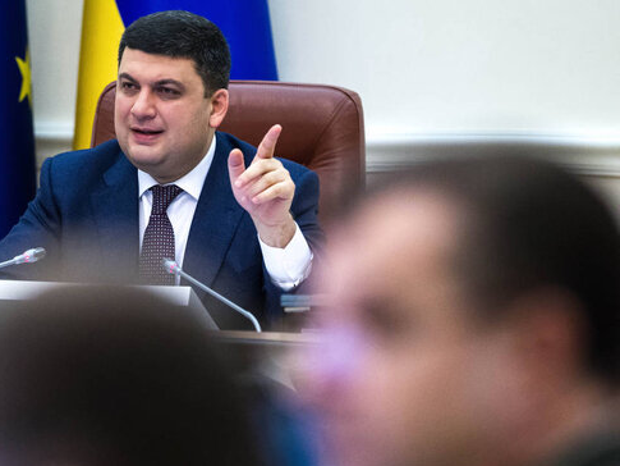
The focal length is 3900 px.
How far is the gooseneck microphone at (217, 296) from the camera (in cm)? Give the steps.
Edge pixels: (162, 260), (261, 327)
True span across the line of sight ~ 17.1 cm
Apparent span = sqrt((261 - 162)**2 + (327 - 260)**2) = 120 px
Depth = focal length * true span / apparent span = 3900 * 17.1 / 120 = 555.8 cm
